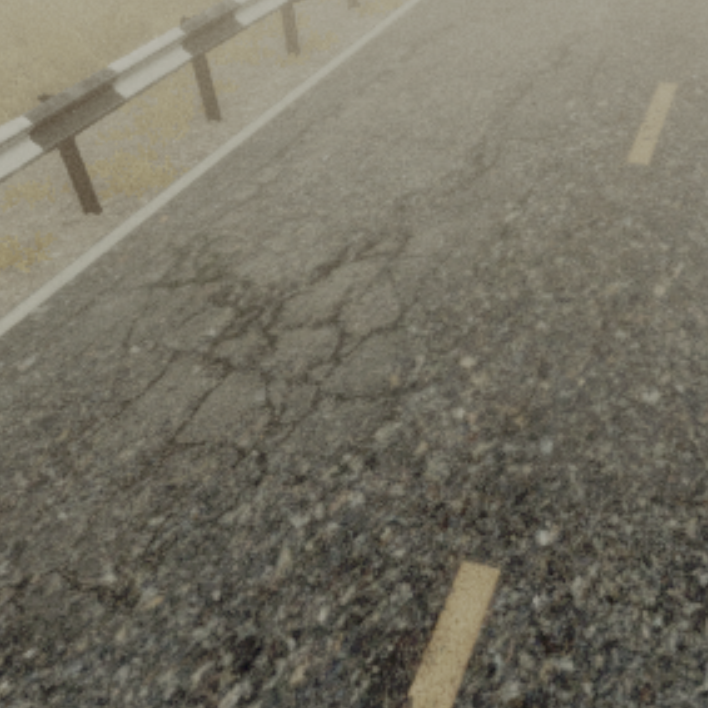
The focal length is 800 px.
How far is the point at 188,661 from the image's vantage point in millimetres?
3233

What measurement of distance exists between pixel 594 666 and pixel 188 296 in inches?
145

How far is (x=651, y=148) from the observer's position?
6378 mm

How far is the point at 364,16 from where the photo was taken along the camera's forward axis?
11.0 meters

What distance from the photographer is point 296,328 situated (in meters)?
5.03

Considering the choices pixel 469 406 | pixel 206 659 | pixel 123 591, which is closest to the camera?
pixel 206 659

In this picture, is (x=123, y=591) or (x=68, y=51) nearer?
(x=123, y=591)

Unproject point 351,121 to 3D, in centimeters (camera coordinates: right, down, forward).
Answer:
(3, -210, 769)

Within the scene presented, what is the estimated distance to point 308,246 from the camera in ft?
19.2

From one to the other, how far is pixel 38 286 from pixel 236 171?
1.88m

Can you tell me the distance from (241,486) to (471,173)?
138 inches

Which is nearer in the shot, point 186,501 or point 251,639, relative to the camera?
point 251,639

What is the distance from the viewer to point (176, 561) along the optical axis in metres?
3.67

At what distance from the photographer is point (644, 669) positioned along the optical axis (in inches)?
112

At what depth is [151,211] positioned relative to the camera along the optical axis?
22.3 feet

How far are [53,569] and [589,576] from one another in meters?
2.39

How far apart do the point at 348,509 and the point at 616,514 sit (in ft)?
4.08

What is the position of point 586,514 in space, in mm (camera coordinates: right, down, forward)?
(1068, 738, 3491)

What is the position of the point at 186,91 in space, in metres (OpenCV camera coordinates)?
(-1.74, -2.81, 9.44)

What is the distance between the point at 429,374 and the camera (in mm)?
4471

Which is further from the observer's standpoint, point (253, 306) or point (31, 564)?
point (253, 306)

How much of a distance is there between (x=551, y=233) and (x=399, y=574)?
9.87 ft

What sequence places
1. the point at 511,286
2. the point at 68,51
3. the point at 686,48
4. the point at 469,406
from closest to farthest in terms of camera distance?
the point at 469,406 < the point at 511,286 < the point at 686,48 < the point at 68,51
